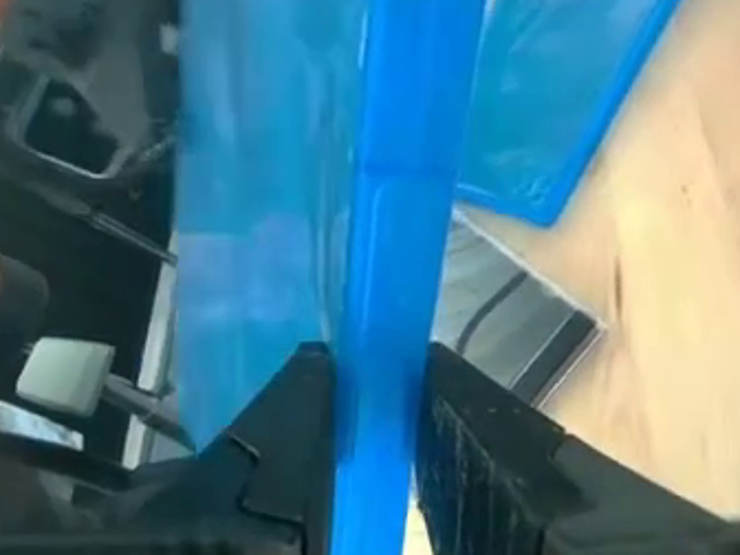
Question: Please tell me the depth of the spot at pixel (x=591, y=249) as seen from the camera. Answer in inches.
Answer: 13.7

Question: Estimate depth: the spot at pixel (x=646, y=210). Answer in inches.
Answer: 13.2

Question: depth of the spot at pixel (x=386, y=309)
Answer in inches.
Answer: 3.4

